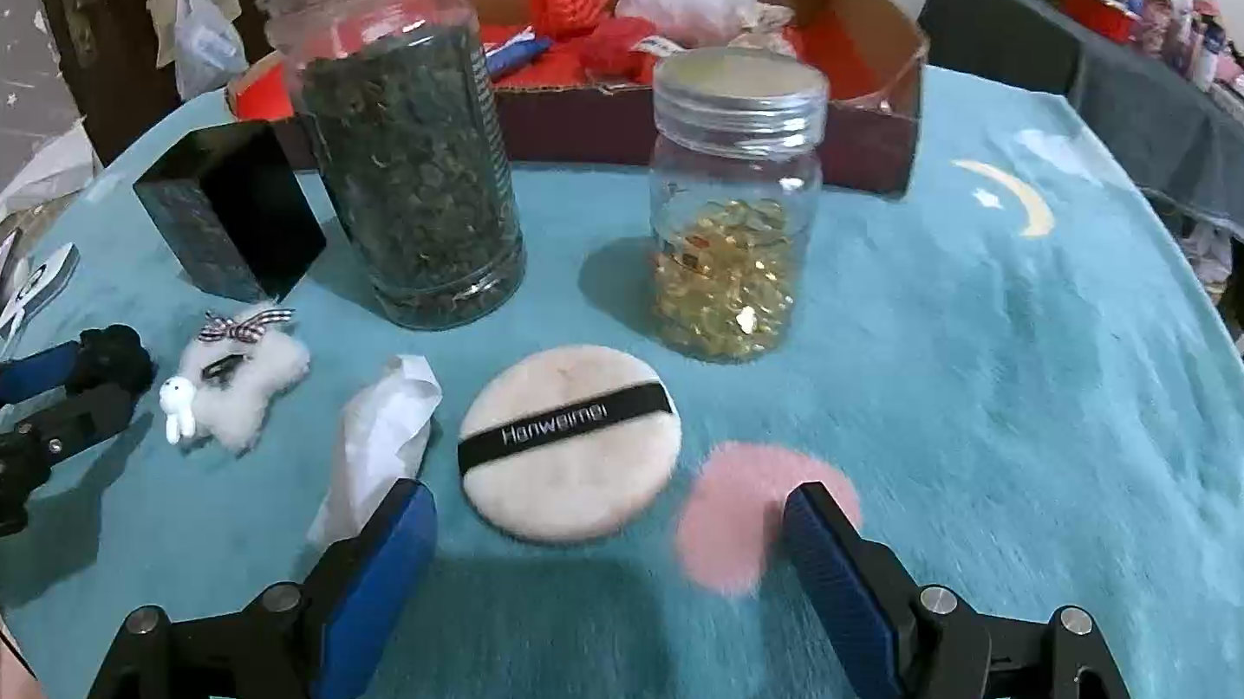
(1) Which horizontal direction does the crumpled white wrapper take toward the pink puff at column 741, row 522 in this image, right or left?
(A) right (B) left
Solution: A
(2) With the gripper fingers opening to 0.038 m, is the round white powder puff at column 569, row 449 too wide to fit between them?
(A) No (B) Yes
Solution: B
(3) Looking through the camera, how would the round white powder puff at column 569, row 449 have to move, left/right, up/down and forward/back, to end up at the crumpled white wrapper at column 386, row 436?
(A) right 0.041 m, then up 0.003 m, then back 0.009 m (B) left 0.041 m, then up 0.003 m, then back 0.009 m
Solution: B
